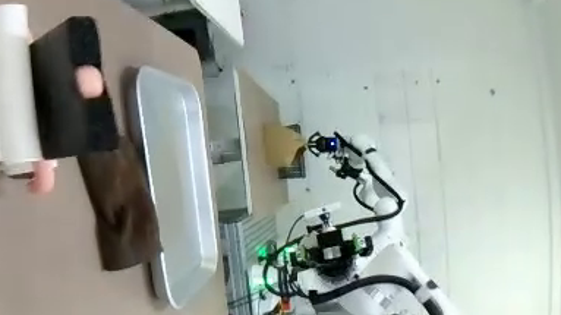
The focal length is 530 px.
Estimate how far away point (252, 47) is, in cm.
396.5
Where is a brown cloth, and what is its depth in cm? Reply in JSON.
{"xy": [113, 175], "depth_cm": 61.4}
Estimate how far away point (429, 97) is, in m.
3.69
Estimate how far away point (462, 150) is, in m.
3.68
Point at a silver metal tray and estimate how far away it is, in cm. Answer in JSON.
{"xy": [166, 112], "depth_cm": 87.5}
